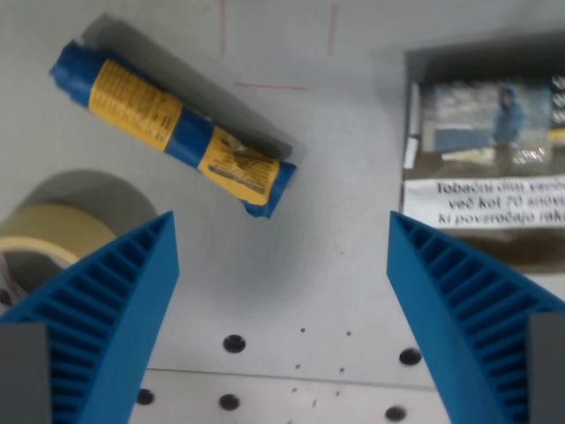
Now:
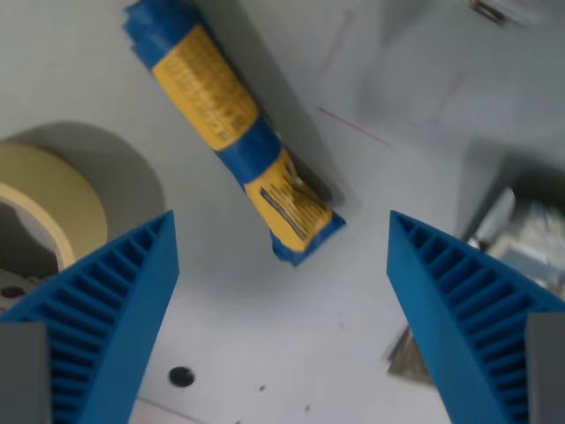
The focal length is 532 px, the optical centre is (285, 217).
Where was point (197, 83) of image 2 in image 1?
[121, 105]
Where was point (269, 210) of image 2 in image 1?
[224, 180]
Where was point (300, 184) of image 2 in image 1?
[243, 150]
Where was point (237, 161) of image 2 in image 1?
[182, 152]
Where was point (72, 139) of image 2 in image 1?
[65, 186]
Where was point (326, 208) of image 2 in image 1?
[272, 162]
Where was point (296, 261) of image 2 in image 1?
[267, 213]
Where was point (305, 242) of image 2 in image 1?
[265, 195]
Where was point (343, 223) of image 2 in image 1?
[294, 167]
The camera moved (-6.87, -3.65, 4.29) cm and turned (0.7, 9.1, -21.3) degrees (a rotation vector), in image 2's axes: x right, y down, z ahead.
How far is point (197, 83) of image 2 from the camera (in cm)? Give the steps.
In image 1: (121, 105)
Lens distortion: small
With the camera's turn undone = (121, 105) rotated by (-0.7, -9.1, 21.3) degrees = (81, 35)
Disparity in x = 81 - 197 = -116 px
Pixels from centre = 81 - 285 = -204 px
Depth = (focal length × move right - pixels from centre × move ahead) / disparity = (532 × (-6.87) - (-204) × 4.29) / (-116) = (-3654.84 - (-875.16)) / (-116) = -2779.68 / (-116) = 24.0 cm
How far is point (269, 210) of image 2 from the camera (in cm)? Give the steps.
In image 1: (224, 180)
Lens distortion: small
With the camera's turn undone = (224, 180) rotated by (-0.7, -9.1, 21.3) degrees = (155, 149)
Disparity in x = 155 - 269 = -114 px
Pixels from centre = 155 - 285 = -130 px
Depth = (focal length × move right - pixels from centre × move ahead) / disparity = (532 × (-6.87) - (-130) × 4.29) / (-114) = (-3654.84 - (-557.7)) / (-114) = -3097.14 / (-114) = 27.2 cm
